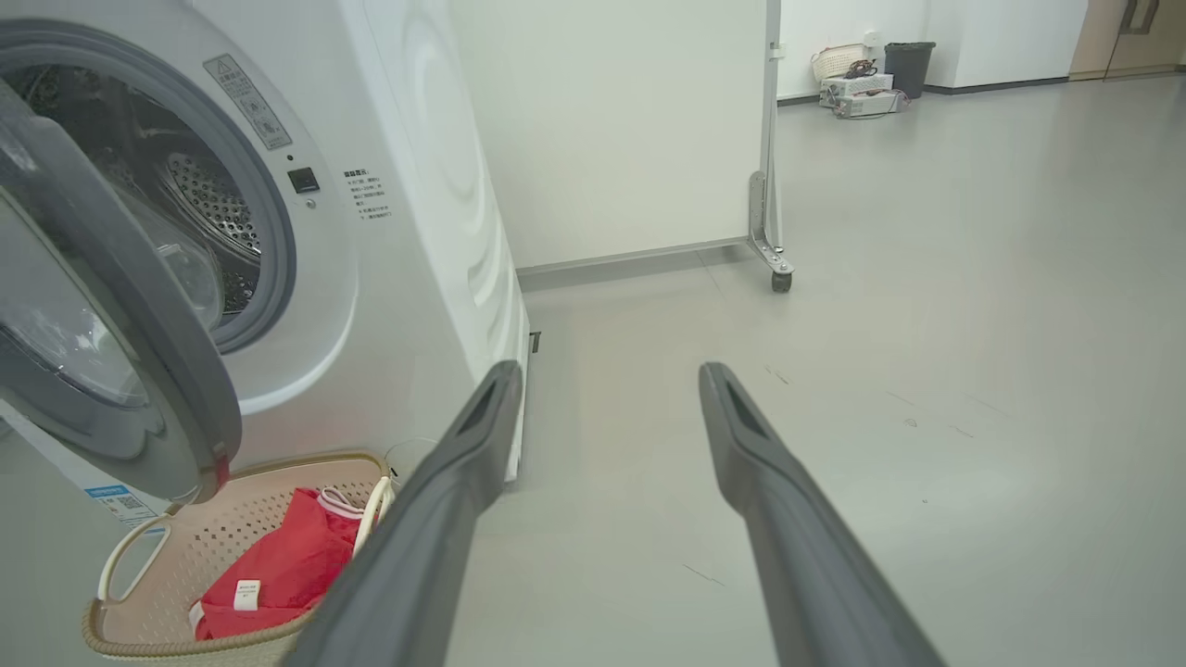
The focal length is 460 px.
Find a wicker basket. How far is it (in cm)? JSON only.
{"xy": [834, 58], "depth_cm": 300.6}
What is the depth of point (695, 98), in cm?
94.8
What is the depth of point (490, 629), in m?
0.532
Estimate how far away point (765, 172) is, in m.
1.038
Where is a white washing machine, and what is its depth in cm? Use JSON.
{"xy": [241, 144], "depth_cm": 40.4}
